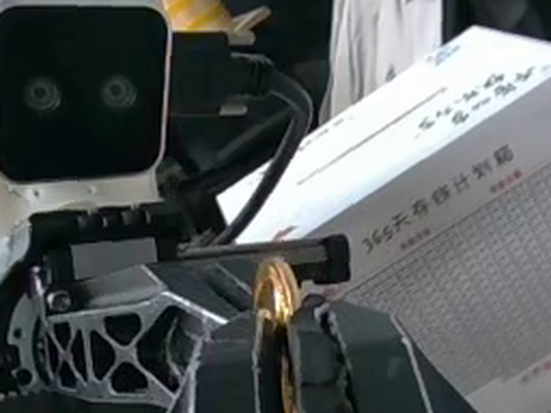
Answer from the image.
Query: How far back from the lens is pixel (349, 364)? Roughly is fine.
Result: Depth: 8 cm.
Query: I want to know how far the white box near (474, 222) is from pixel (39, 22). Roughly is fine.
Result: approx 25 cm
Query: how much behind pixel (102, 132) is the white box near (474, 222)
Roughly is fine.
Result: The white box near (474, 222) is 18 cm farther back.
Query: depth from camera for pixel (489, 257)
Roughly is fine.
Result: Its depth is about 39 cm.
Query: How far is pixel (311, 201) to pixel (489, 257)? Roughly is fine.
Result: Looks like 9 cm.
